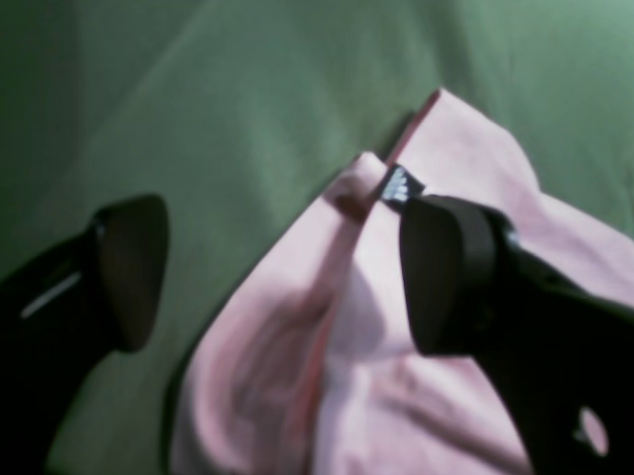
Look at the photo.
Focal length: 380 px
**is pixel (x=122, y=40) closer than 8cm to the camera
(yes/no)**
No.

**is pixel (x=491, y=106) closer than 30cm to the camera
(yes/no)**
Yes.

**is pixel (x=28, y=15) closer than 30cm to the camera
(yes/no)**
Yes.

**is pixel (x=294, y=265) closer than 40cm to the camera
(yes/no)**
Yes.

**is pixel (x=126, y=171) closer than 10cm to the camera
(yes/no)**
No.

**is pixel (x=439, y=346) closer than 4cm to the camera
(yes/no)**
No.

